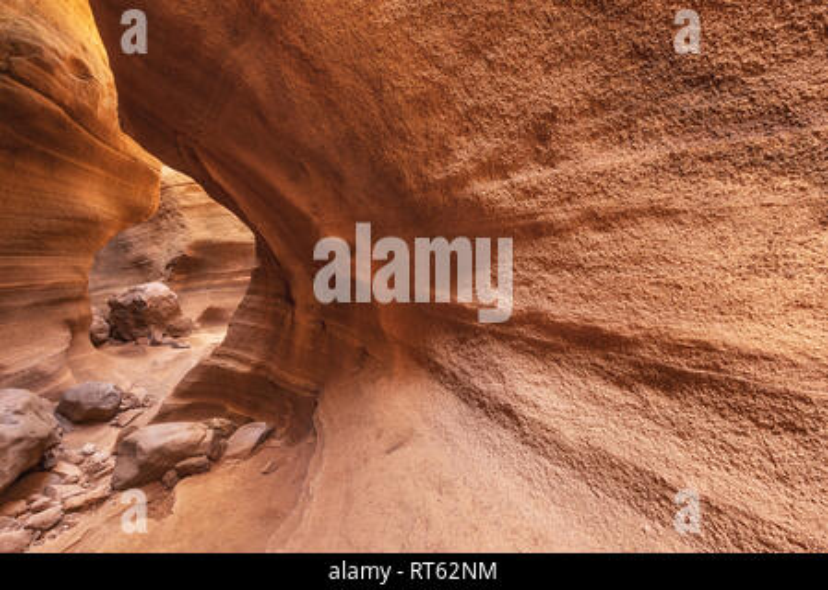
<question>What's the depth to the small rock seen at (159, 450)? Tell me briefly.</question>
<answer>It's about 2.01 m away.</answer>
<question>how far away is the pile of loose rock seen at (142, 318) from the camera in this shot
Tell me briefly.</question>
<answer>Looks like 4.34 m.</answer>
<question>Measure the straight-line distance from the pile of loose rock seen at (142, 318) to the small rock seen at (159, 450). Tell me briefly.</question>
<answer>Straight line: 2.83 m.</answer>
<question>Is the point at (181, 283) out past 9 m from the camera?</question>
<answer>No</answer>
<question>Quick one: depth of the point at (574, 424)? Tell me briefly.</question>
<answer>1.34 m from the camera.</answer>
<question>Camera-to-point at (460, 87) range? Tell me briefly.</question>
<answer>Somewhere near 1.48 m.</answer>
<question>Range to the point at (21, 98)? Tell me briefly.</question>
<answer>Looks like 2.94 m.</answer>
